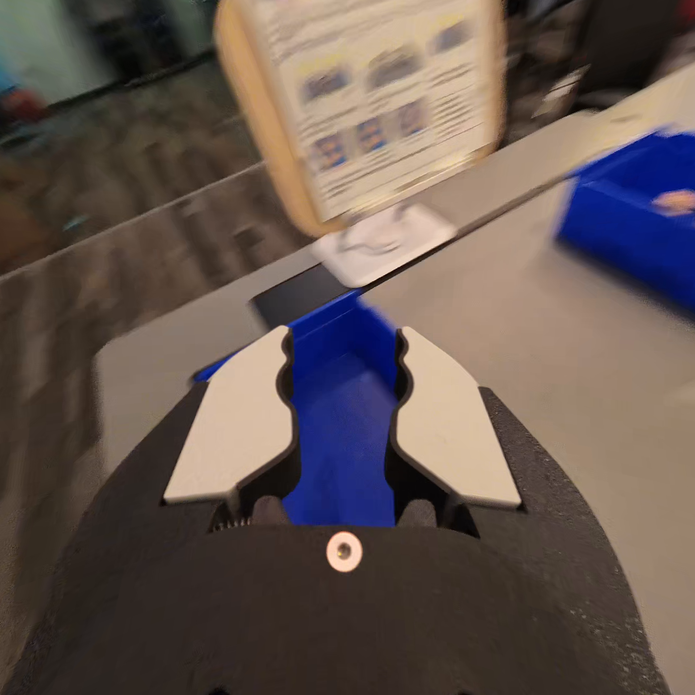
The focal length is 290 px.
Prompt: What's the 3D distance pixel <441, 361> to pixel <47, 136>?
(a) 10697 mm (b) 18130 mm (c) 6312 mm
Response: (c)

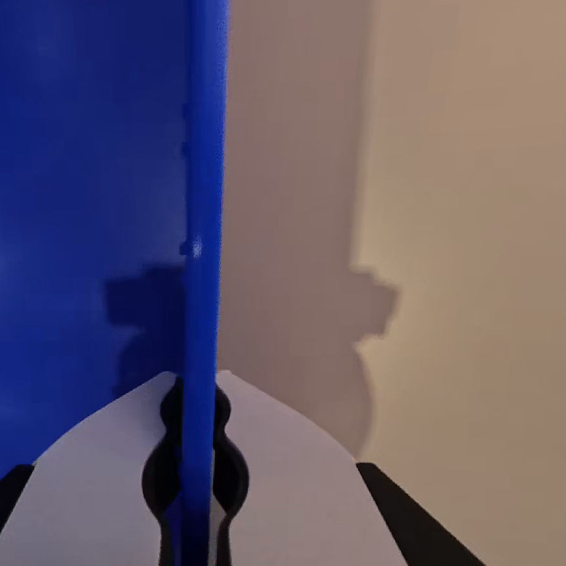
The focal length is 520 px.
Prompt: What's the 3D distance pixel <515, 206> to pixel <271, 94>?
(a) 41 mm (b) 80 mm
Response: (b)

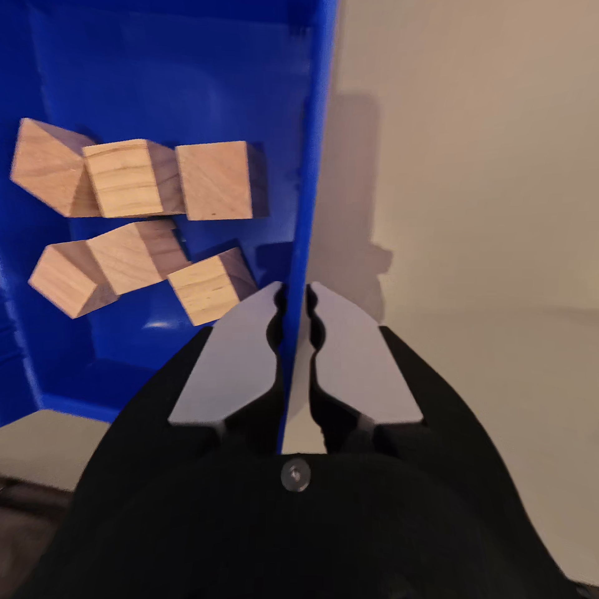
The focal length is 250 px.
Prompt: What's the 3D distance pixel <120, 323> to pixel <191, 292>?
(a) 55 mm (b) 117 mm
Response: (b)

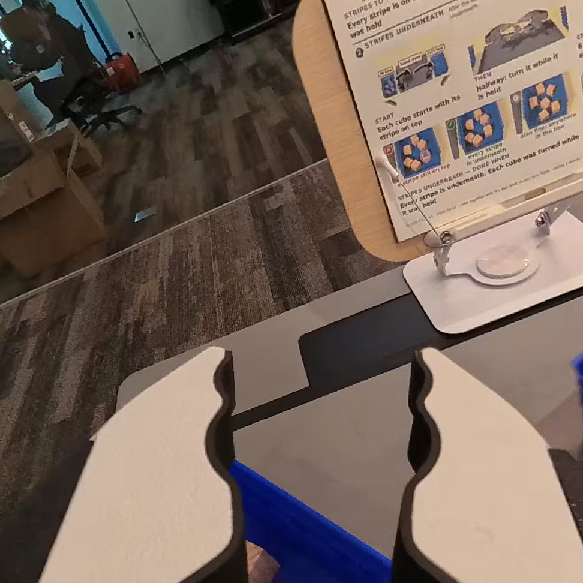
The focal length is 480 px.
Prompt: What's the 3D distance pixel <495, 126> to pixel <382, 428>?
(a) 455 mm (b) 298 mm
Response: (b)

